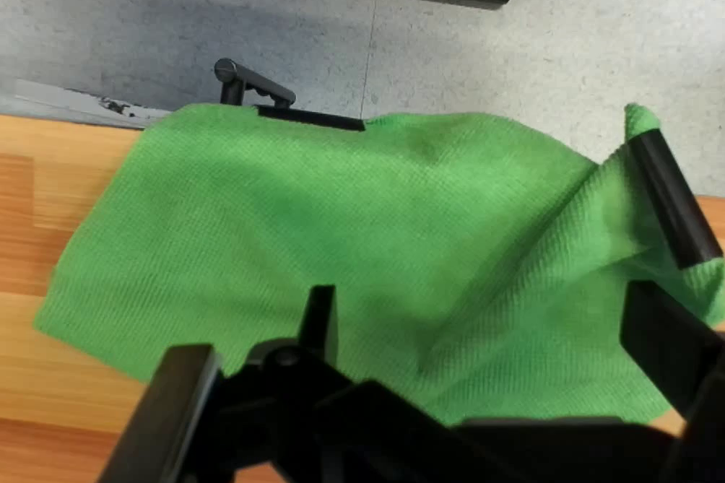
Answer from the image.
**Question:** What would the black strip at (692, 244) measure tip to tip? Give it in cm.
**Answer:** My estimate is 5.3cm.

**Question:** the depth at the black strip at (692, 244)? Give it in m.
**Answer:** Estimated at 0.196m.

